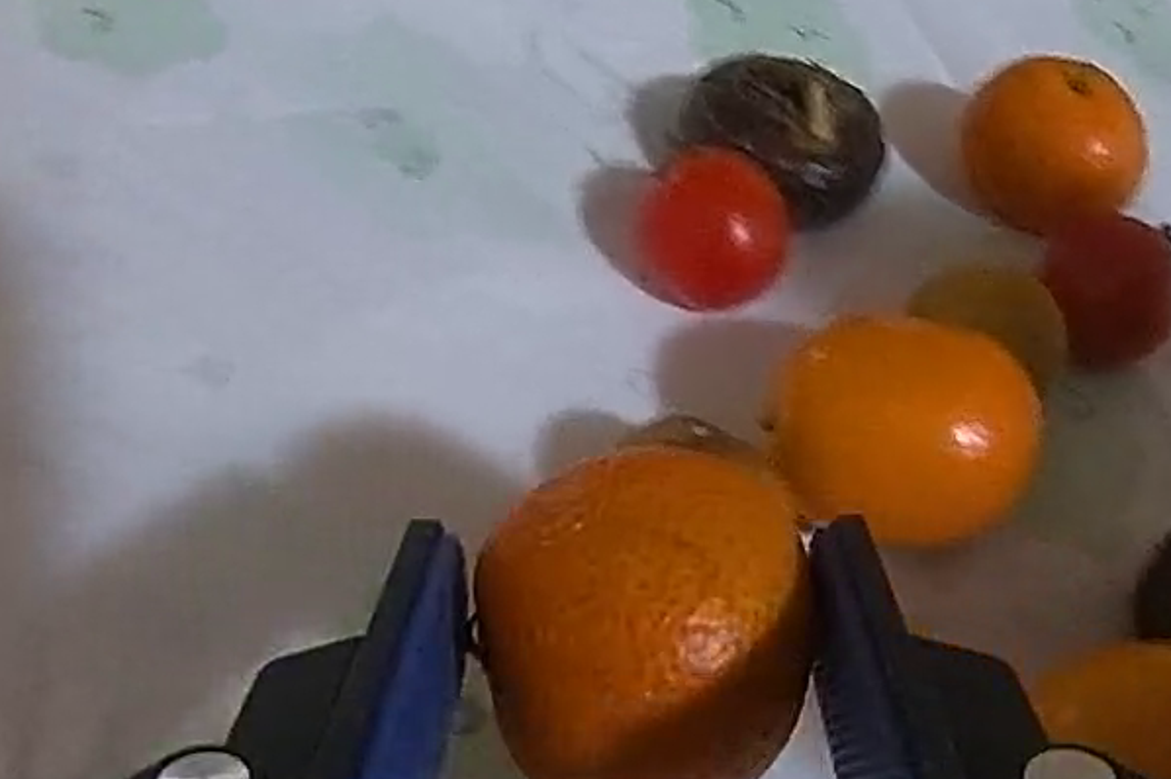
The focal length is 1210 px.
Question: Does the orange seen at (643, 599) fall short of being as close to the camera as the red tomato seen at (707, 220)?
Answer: no

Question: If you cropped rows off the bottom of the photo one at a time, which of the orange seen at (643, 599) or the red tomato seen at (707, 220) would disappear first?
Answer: the orange

